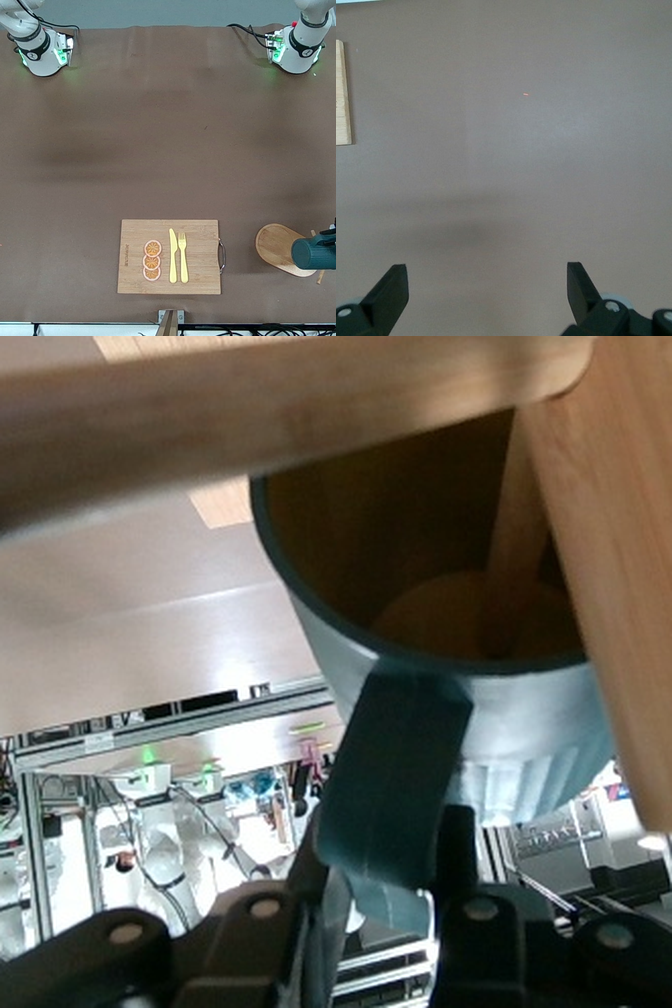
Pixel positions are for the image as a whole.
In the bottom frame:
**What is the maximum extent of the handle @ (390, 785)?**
around 3.1 centimeters

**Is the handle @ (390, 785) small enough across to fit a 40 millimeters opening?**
yes

